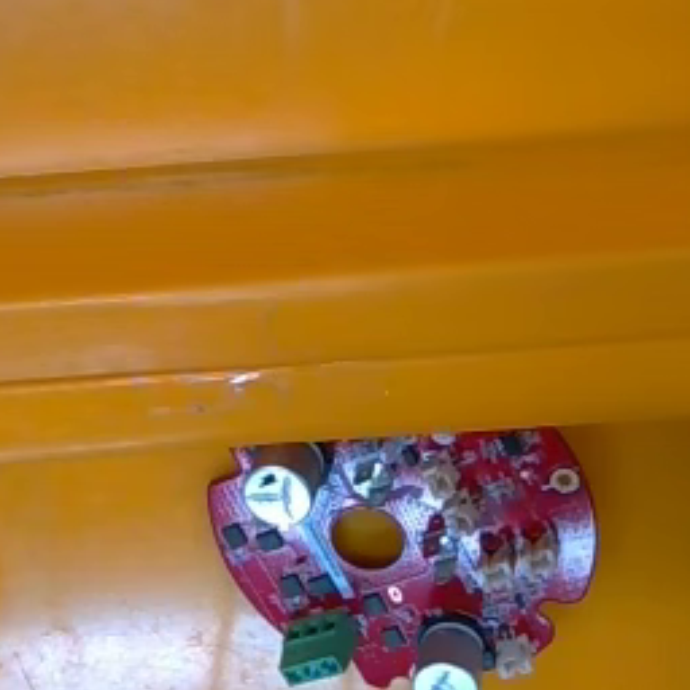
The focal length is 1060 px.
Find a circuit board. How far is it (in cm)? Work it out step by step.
Location: (489, 535)
Endpoints: (233, 575), (596, 543)
Size in the image = √((596 - 233)² + (575 - 543)²) = 364 px
Actual size ≈ 8.9 cm
Distance from the camera = focal length × actual size / size in the image = 1060 × 8.9 / 364 = 25.9 cm
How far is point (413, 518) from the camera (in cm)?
24.7
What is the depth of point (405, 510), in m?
0.247
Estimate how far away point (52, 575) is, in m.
0.265
